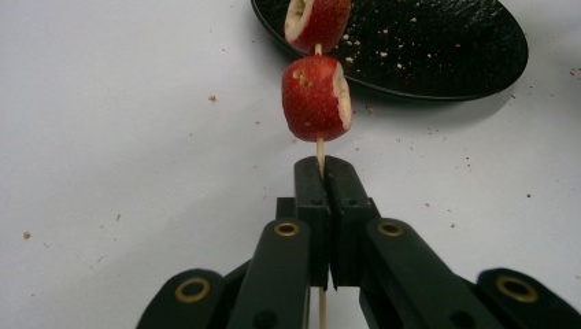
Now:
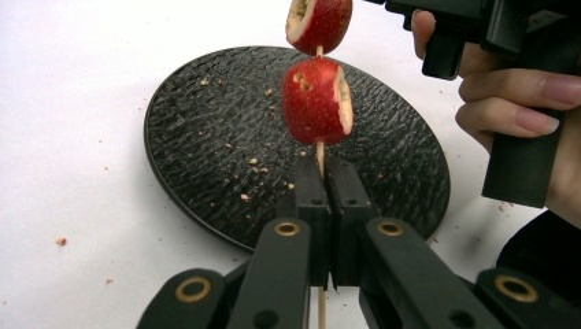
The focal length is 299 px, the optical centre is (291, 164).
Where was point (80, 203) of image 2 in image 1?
[213, 74]
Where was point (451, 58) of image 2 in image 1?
out of view
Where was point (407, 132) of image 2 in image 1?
[477, 9]
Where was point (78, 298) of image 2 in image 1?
[240, 132]
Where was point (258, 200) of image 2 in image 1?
[360, 62]
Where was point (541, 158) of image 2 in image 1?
out of view
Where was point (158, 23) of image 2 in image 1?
out of view
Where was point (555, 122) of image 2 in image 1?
out of view
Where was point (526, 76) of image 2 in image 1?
out of view
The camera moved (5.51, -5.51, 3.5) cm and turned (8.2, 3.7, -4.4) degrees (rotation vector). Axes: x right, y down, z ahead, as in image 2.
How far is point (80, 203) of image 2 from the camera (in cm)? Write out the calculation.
In image 1: (213, 74)
Lens distortion: small
Without the rotation = (213, 74) rotated by (-8.2, -3.7, 4.4) degrees = (200, 112)
Shift in x = 200 - 80 = 120 px
Pixels from centre = 200 - 291 = -91 px
Depth = (focal length * move right - pixels from centre * move ahead) / shift = (299 * 5.51 - (-91) * 3.5) / 120 = (1647.49 - (-318.5)) / 120 = 1965.99 / 120 = 16.4 cm
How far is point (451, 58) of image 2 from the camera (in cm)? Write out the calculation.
In image 1: out of view, so can't triangulate
Depth ≈ 16.6 cm
